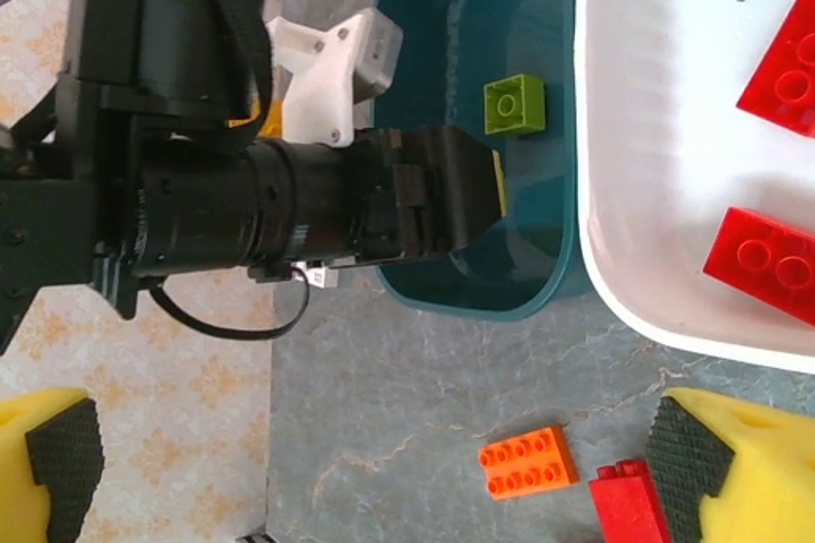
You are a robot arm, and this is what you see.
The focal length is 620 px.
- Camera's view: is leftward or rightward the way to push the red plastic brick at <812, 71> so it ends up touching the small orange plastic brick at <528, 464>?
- Leftward.
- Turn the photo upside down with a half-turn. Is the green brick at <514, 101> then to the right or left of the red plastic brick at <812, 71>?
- Right.
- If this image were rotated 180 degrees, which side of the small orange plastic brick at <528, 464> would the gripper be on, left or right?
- Right.
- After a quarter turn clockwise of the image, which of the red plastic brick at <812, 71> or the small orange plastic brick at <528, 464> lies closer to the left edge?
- The small orange plastic brick.
